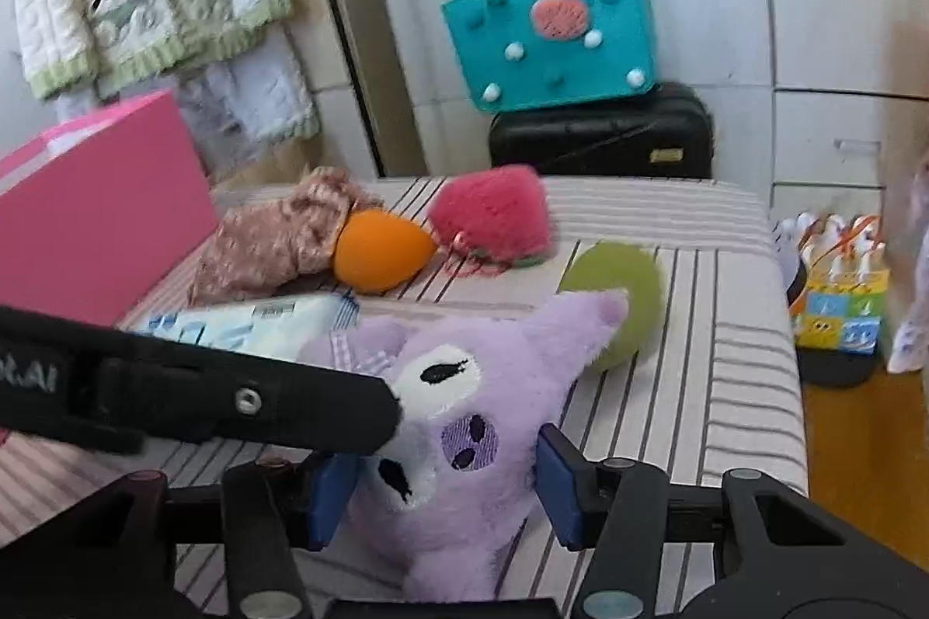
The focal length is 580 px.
Flicking between left and right images of a stereo camera here, which would appear to jump more: the orange sponge or the purple plush? the purple plush
If someone denied that the orange sponge is nearer the camera than the purple plush, would they be wrong or right? right
